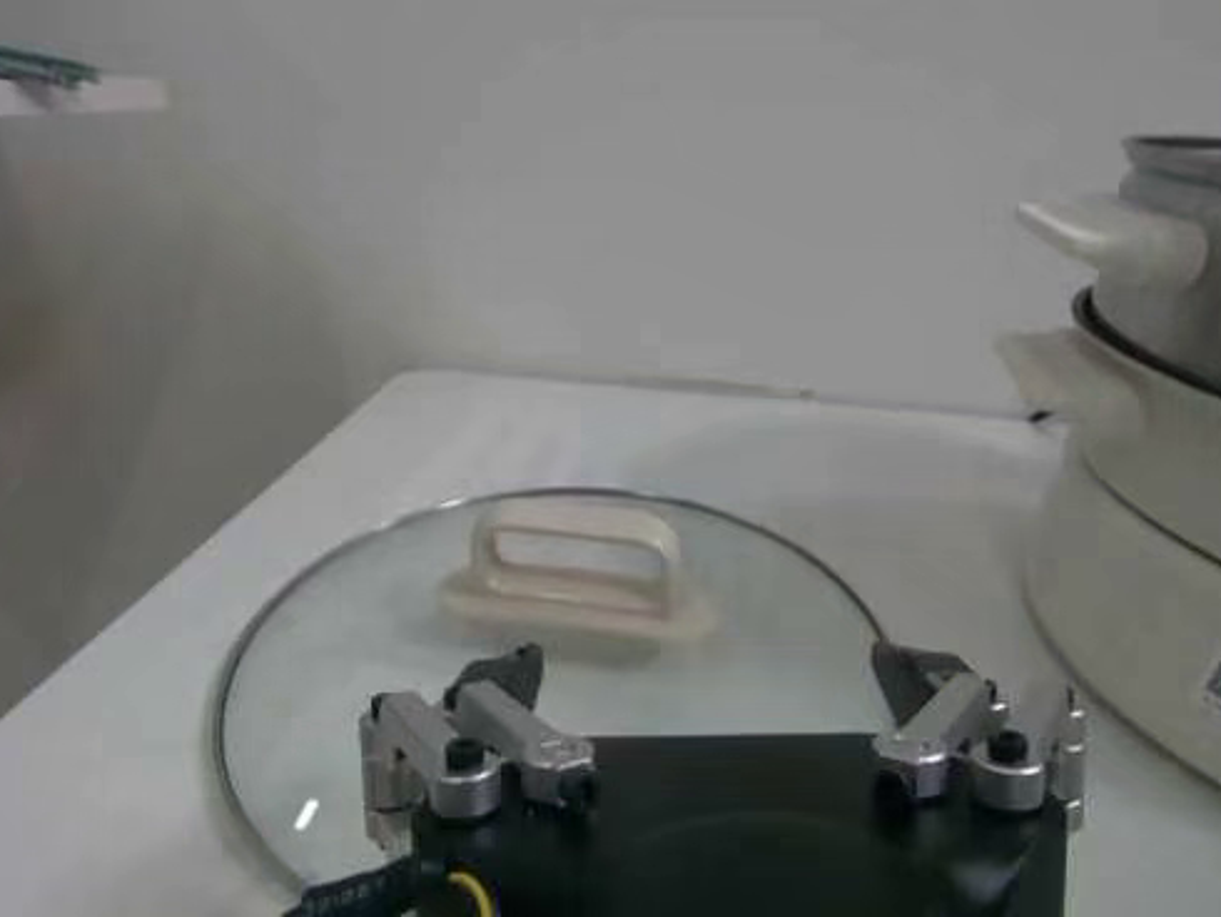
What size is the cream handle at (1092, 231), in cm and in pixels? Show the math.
Physical size ≈ 7.5 cm
Edge pixels: (1018, 207), (1202, 268)
Size in the image = √((1202 - 1018)² + (268 - 207)²) = 194 px
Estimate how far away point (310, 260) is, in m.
0.636
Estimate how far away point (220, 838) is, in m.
0.270
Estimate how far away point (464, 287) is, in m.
0.636
